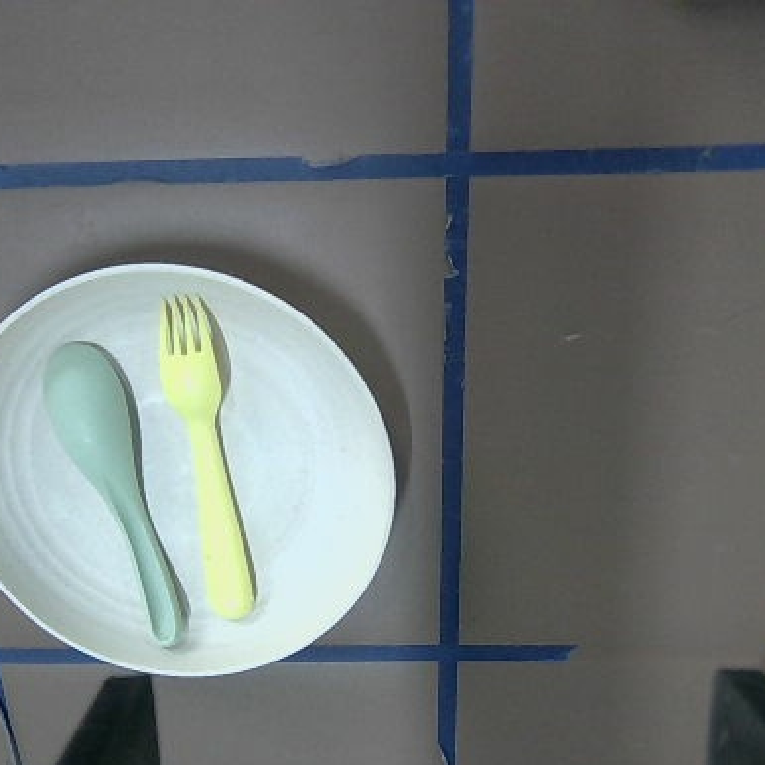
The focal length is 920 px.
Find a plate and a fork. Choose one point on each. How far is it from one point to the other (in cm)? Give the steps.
Plate: pixel (312, 454), depth ≈ 42.4 cm
Fork: pixel (213, 484), depth ≈ 42.2 cm
Difference across the image ≈ 4.7 cm
Depth difference = 42.4 - 42.2 = 0.2 cm
Distance = √(difference across the image² + depth difference²) = √(4.7² + 0.2²) = 4.7 cm
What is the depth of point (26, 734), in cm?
49.8
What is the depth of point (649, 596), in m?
0.452
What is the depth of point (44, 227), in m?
0.392
